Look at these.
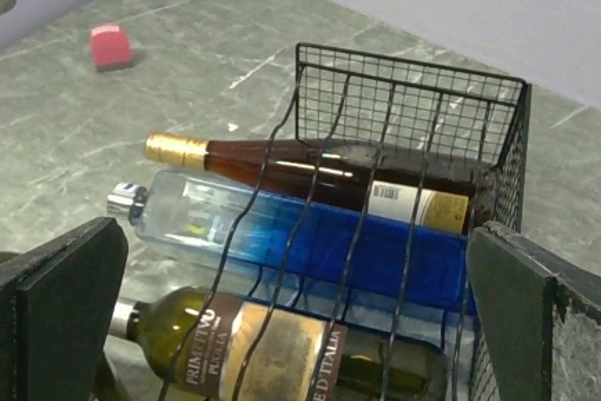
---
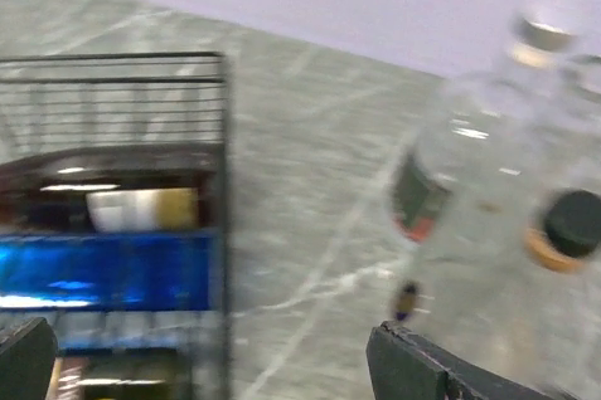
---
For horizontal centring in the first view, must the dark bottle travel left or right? Left.
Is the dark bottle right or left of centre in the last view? Left.
